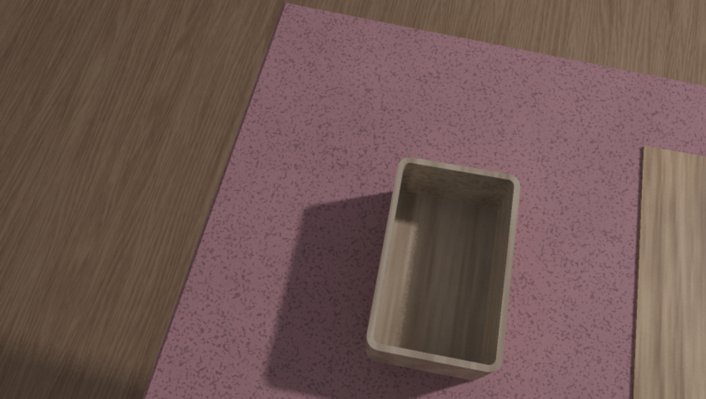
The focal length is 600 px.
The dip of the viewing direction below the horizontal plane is 69 deg.
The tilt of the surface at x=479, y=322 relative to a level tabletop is 0 deg.
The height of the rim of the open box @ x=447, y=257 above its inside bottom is 4 cm.
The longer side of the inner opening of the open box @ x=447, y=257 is 8 cm.
